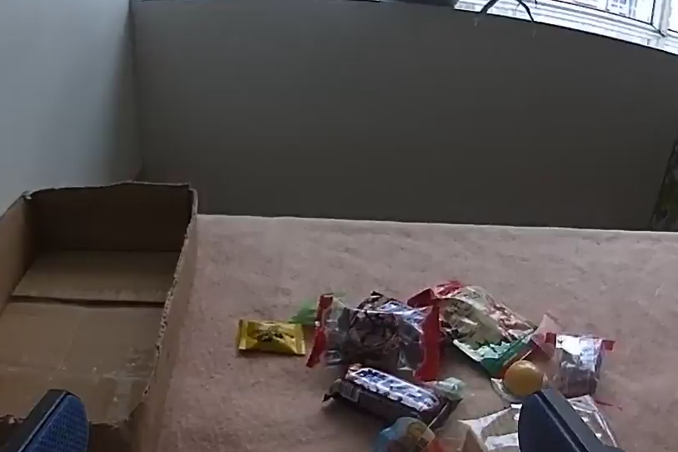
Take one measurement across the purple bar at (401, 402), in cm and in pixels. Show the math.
True size ≈ 7.2 cm
Opposite edges: (335, 381), (448, 418)
Apparent size = √((448 − 335)² + (418 − 381)²) = 119 px
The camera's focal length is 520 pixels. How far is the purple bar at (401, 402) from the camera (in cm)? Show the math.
Distance = focal length × true size / apparent size = 520 × 7.2 / 119 = 31.5 cm
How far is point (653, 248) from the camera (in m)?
0.482
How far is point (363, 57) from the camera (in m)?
0.825
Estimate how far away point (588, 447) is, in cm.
8.0
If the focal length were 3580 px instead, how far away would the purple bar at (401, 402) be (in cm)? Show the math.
Distance = focal length × true size / apparent size = 3580 × 7.2 / 119 = 216.6 cm
